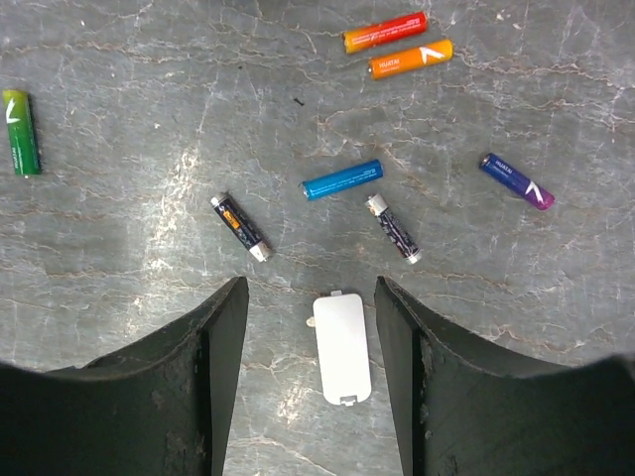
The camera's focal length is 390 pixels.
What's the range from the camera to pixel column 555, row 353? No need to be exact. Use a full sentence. The estimated depth of pixel column 555, row 353 from the camera is 9 inches.
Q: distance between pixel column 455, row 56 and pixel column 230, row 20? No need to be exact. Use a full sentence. Between pixel column 455, row 56 and pixel column 230, row 20, the distance is 5 inches.
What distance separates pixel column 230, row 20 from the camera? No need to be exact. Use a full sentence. Pixel column 230, row 20 has a depth from the camera of 8 inches.
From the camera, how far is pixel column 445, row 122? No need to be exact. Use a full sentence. The distance from the camera to pixel column 445, row 122 is 8 inches.
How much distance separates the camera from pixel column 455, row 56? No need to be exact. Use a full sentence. Pixel column 455, row 56 is at a depth of 8 inches.
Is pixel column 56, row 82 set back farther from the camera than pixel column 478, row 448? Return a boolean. True
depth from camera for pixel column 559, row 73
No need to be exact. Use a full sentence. The camera is separated from pixel column 559, row 73 by 8 inches.
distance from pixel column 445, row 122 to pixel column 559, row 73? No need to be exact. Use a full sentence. Pixel column 445, row 122 and pixel column 559, row 73 are 3 inches apart.
